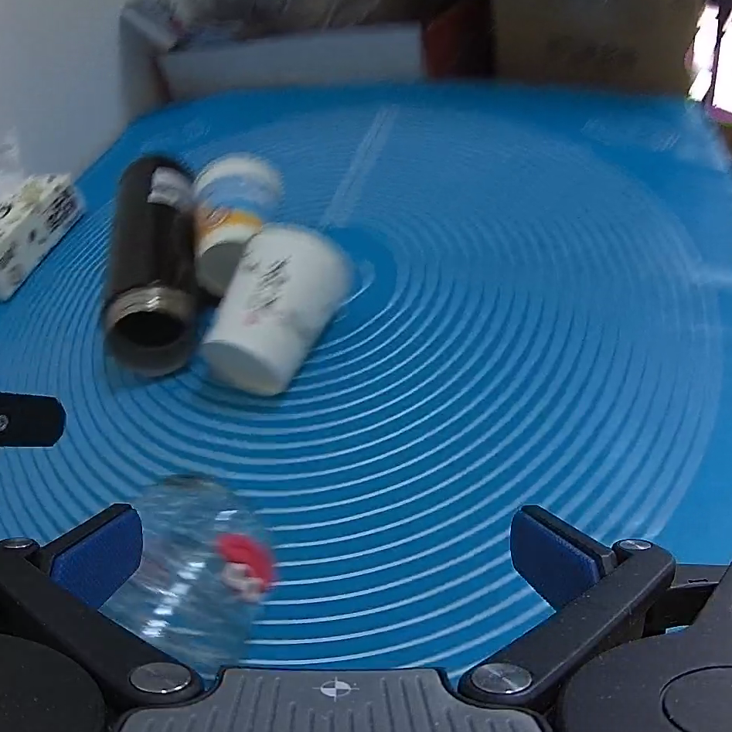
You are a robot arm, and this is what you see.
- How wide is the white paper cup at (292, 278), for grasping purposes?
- about 5.7 cm
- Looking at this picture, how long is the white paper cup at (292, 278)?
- about 9.8 cm
